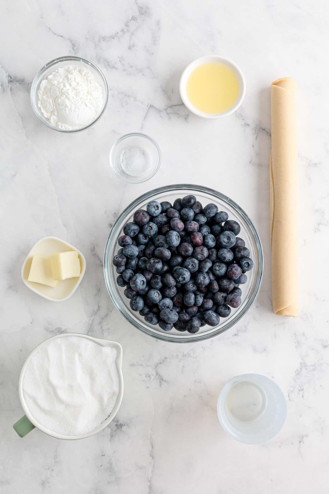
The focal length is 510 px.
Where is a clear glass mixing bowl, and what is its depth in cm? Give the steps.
Pixel: (204, 200)
Opposite edges: (115, 305), (249, 217)
Apparent span = √((249 - 115)² + (305 - 217)²) = 160 px
Physical span ≈ 18.3 cm
Depth = focal length × physical span / apparent span = 510 × 18.3 / 160 = 58.3 cm
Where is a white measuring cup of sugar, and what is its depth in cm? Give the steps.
Pixel: (31, 421)
Opposite edges: (16, 432), (121, 348)
Apparent span = √((121 - 16)² + (432 - 348)²) = 134 px
Physical span ≈ 14.6 cm
Depth = focal length × physical span / apparent span = 510 × 14.6 / 134 = 55.6 cm
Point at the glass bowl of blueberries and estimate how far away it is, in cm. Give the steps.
Pixel: (184, 262)
Opposite edges: (105, 282), (261, 245)
Apparent span = √((261 - 105)² + (282 - 245)²) = 160 px
Physical span ≈ 17.5 cm
Depth = focal length × physical span / apparent span = 510 × 17.5 / 160 = 55.8 cm
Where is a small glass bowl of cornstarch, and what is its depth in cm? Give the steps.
Pixel: (69, 93)
Opposite edges: (33, 109), (104, 78)
Apparent span = √((104 - 33)² + (109 - 78)²) = 77 px
Physical span ≈ 9.2 cm
Depth = focal length × physical span / apparent span = 510 × 9.2 / 77 = 60.9 cm
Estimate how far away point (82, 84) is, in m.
0.602
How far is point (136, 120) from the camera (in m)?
0.636
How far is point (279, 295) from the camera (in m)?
0.613
